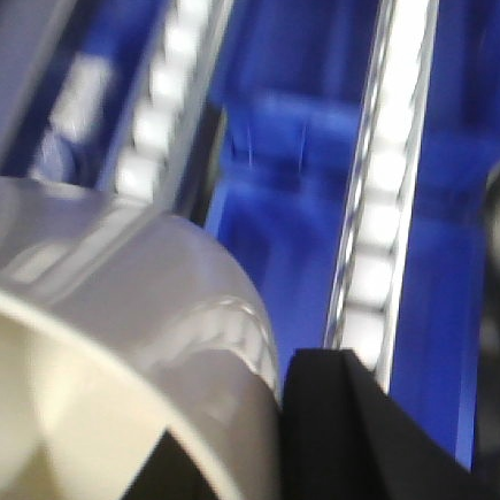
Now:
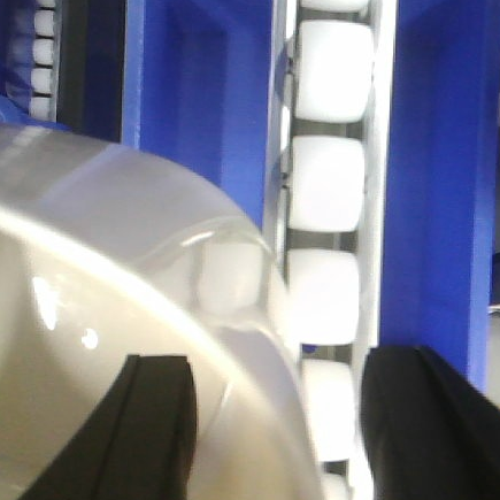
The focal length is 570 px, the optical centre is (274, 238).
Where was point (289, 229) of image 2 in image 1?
hidden
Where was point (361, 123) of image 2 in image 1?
[383, 306]
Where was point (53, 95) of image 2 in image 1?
hidden
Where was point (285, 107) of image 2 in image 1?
[341, 291]
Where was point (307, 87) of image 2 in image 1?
[355, 282]
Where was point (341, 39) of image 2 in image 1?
[377, 259]
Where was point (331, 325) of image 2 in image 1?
hidden
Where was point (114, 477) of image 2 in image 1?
on the gripper
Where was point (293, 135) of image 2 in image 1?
[343, 307]
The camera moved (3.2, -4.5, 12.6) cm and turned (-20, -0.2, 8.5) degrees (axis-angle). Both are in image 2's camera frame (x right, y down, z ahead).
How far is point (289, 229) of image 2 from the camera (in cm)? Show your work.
Match in image 1: hidden, so can't triangulate
Depth ≈ 19.7 cm
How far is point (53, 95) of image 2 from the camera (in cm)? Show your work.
Match in image 1: hidden, so can't triangulate
Depth ≈ 74.0 cm
